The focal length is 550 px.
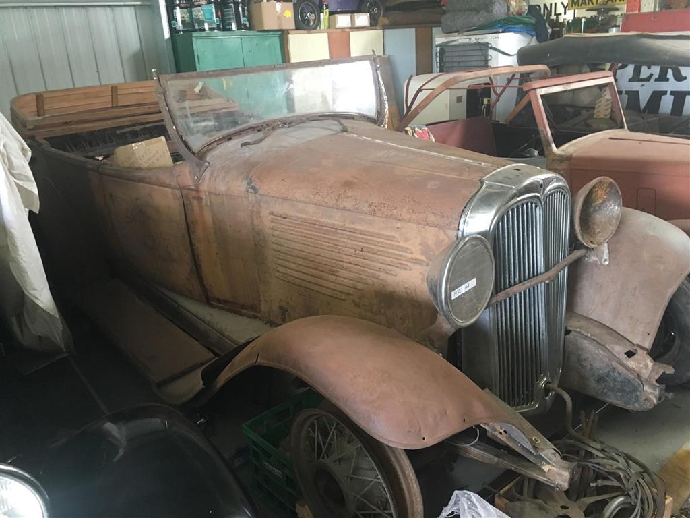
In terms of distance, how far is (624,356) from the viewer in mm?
2254

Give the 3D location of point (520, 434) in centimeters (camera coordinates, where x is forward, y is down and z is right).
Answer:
(167, 54, 54)

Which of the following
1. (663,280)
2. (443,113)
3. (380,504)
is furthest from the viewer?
(443,113)

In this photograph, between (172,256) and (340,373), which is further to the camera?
(172,256)

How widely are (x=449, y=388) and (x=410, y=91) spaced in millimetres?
5684

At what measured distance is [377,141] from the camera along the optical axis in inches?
102

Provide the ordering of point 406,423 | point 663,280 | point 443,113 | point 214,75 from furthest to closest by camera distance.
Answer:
point 443,113 > point 214,75 > point 663,280 > point 406,423

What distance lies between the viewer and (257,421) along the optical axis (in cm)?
225

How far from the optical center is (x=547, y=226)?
2.11m

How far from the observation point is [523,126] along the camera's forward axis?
16.4ft

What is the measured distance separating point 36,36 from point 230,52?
2.30 m

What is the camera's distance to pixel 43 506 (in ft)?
3.96

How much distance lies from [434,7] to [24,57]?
21.0 ft

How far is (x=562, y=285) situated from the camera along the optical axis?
2.30 metres

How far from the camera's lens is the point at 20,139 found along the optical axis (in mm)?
2488

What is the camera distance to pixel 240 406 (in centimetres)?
286

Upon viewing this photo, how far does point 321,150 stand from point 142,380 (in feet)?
5.61

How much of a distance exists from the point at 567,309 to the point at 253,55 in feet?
21.2

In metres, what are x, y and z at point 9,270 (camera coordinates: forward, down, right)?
(2.53, 0.05, -1.55)

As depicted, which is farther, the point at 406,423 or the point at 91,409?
the point at 91,409

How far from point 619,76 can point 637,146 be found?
2150mm

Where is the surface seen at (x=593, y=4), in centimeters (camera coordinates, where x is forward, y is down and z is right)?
(873, -406, 397)

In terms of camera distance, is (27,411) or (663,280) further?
(27,411)
